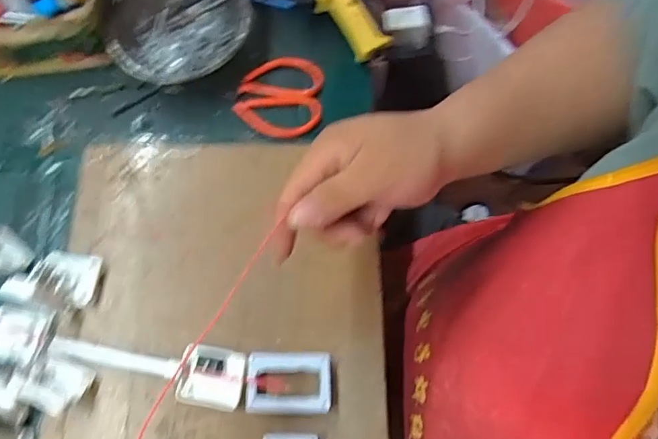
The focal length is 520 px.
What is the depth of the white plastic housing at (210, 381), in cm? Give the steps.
Edges: (179, 371), (244, 384)
Real size ≈ 5.0 cm
Apparent size = sqrt((244 - 179)^2 + (384 - 371)^2) = 66 px
Distance = focal length * real size / apparent size = 520 * 5.0 / 66 = 39.4 cm
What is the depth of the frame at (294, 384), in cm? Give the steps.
Edges: (245, 384), (333, 384)
Real size ≈ 6.6 cm
Apparent size = 333 - 245 = 88 px
Distance = focal length * real size / apparent size = 520 * 6.6 / 88 = 39.0 cm
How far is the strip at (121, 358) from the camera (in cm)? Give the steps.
Edges: (49, 346), (176, 372)
Real size ≈ 9.9 cm
Apparent size = sqrt((176 - 49)^2 + (372 - 346)^2) = 130 px
Distance = focal length * real size / apparent size = 520 * 9.9 / 130 = 39.6 cm
